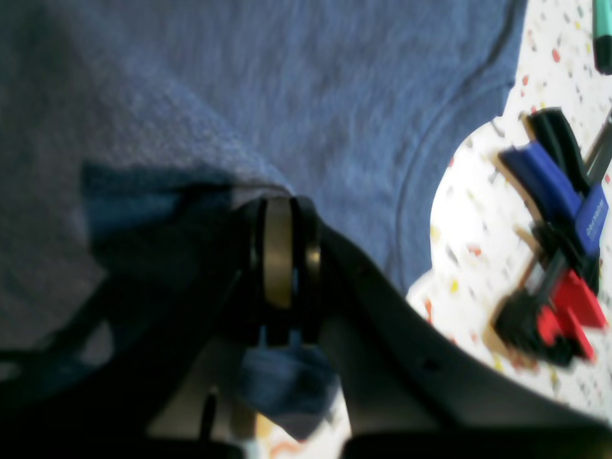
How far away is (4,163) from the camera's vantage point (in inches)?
3.91

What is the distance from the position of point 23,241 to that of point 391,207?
15.5 centimetres

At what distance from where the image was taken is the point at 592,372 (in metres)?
0.33

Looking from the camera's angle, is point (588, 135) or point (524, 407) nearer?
point (524, 407)

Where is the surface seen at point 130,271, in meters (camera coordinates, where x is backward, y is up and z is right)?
(-0.113, -0.014, -0.058)

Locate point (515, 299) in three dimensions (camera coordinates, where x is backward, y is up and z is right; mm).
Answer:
(-262, -51, 152)

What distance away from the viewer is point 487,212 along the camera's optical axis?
0.26m

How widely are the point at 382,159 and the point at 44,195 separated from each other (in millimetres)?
147

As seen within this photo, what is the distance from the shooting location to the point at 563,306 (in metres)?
0.27

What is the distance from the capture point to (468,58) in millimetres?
236

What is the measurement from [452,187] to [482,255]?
57 mm

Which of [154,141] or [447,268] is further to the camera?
[447,268]

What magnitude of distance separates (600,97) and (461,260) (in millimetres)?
259

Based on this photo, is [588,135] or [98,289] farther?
[588,135]

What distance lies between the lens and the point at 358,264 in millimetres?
82

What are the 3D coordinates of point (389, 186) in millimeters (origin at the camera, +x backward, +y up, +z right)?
(-185, 22, 43)

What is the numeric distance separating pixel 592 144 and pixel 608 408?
10.00 inches

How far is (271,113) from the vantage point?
0.15 metres

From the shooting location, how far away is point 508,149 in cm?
26.6

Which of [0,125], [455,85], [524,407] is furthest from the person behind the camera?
[455,85]

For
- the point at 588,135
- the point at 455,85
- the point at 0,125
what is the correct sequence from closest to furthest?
the point at 0,125 < the point at 455,85 < the point at 588,135

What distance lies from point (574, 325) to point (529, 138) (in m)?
0.15

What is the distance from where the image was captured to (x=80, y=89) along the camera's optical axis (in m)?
0.10
